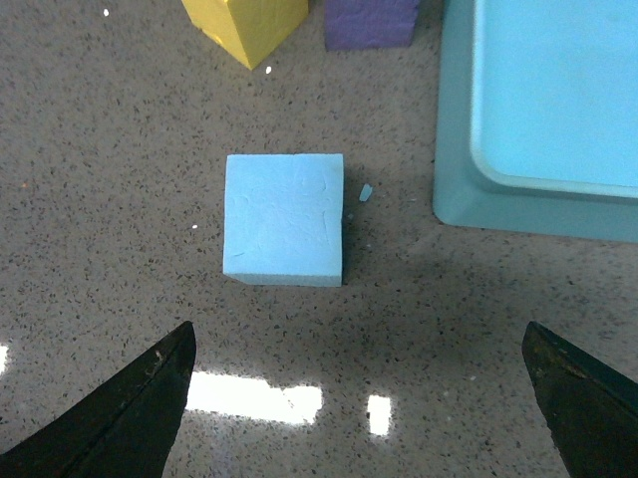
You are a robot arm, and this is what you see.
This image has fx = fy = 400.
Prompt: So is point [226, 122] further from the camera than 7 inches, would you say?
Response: yep

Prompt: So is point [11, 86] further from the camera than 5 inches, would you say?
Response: yep

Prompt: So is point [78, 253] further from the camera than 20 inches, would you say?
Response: nope

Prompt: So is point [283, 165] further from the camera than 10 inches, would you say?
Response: nope

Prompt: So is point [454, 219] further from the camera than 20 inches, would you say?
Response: nope

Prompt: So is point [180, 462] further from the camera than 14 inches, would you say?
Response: nope

